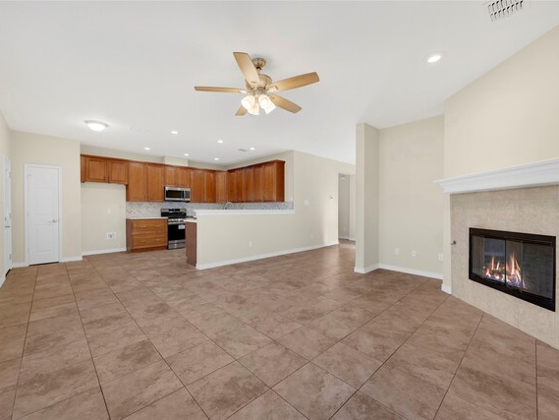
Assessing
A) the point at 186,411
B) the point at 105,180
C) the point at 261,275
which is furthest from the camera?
the point at 105,180

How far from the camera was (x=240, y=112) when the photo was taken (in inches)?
119

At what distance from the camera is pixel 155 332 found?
2.30 m

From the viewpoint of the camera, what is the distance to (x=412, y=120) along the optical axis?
164 inches

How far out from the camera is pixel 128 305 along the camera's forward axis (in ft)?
9.61

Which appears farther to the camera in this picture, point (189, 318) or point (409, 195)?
point (409, 195)

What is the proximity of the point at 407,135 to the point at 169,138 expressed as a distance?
489 centimetres

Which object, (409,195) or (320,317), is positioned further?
(409,195)

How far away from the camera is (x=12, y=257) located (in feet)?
15.2

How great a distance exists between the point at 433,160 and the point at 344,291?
8.77ft

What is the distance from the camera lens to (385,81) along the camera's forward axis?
2.88 meters

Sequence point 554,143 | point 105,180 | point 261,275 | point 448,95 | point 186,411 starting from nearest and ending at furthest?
point 186,411, point 554,143, point 448,95, point 261,275, point 105,180

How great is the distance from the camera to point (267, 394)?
5.07 feet

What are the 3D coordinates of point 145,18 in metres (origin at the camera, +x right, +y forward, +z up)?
(-1.10, 1.93, 1.57)

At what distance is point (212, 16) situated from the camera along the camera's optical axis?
192cm

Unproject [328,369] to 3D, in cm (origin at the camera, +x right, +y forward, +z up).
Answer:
(37, 179, -120)

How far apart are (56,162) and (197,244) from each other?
3.70 m

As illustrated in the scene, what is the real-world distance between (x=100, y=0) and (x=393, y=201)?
4.66 m

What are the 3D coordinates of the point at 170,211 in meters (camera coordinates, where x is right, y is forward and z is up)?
(-3.32, 7.20, -0.06)

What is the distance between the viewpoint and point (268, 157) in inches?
281

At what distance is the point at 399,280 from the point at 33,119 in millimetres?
6870

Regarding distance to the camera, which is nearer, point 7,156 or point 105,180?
point 7,156

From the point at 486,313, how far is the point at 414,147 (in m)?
2.74
